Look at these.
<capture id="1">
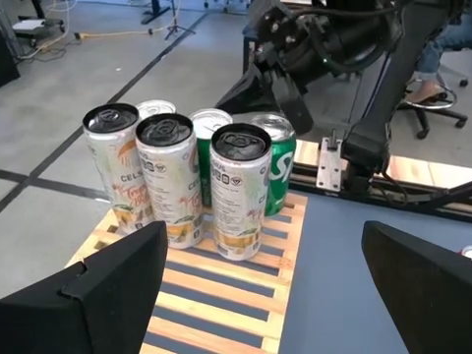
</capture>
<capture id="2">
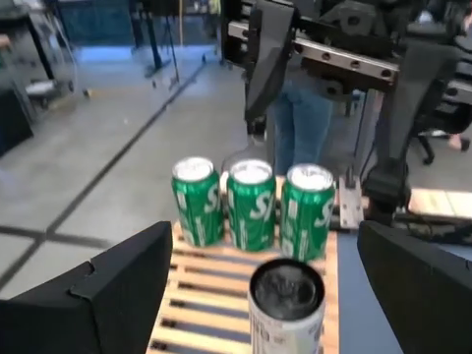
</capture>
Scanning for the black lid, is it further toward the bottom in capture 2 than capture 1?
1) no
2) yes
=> 2)
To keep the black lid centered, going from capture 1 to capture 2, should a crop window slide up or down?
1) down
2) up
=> 1)
